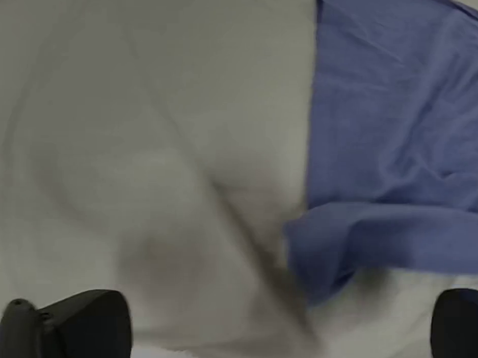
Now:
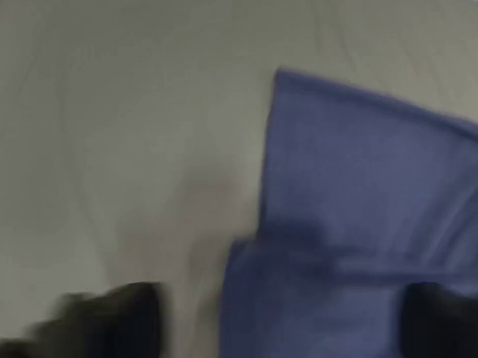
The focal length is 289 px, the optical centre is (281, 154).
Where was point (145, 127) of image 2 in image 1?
[225, 22]
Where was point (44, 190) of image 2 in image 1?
[143, 57]
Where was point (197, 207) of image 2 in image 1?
[270, 63]
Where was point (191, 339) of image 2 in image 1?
[265, 141]
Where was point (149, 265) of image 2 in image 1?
[232, 94]
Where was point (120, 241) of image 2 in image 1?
[209, 81]
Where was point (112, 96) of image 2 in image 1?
[195, 6]
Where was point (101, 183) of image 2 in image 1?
[192, 51]
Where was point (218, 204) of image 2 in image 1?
[285, 62]
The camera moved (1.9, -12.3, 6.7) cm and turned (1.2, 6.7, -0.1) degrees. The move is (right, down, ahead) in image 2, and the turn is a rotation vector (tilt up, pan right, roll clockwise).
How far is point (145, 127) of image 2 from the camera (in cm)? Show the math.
Same point in image 1: (225, 22)
Lens distortion: too large to triangulate
Depth by eye ≈ 23.4 cm
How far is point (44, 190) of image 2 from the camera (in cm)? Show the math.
Same point in image 1: (143, 57)
Lens distortion: too large to triangulate
Depth by eye ≈ 18.0 cm
